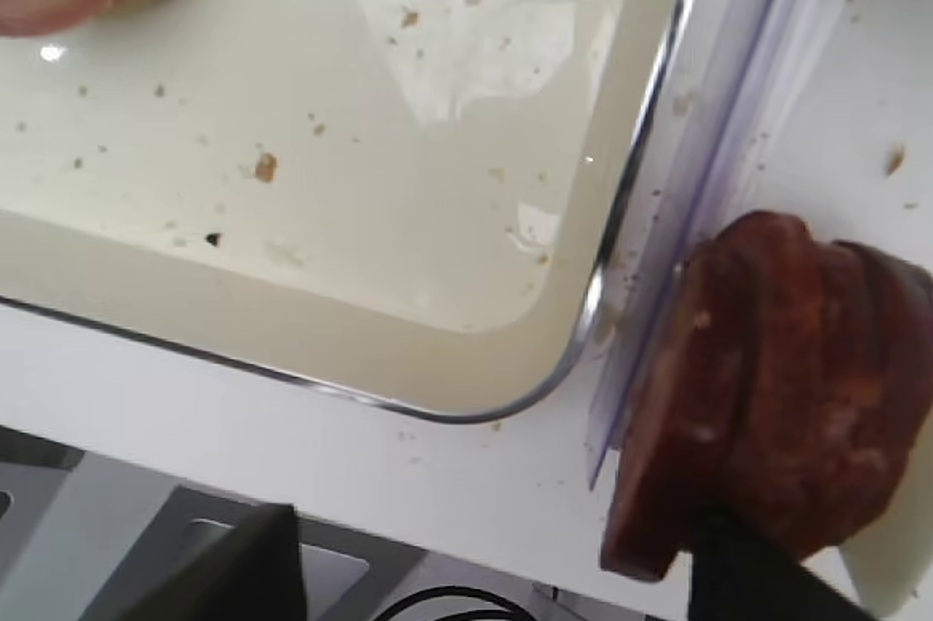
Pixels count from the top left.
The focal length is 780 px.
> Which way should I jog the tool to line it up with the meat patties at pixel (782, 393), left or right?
right
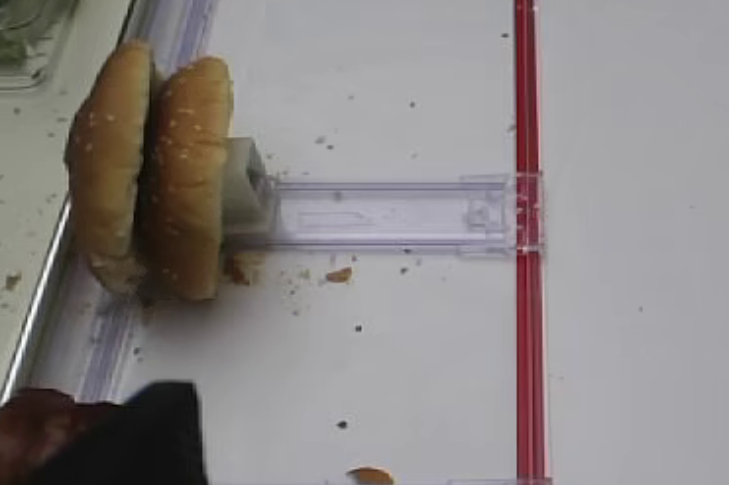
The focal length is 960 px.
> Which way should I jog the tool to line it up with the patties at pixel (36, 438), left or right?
left
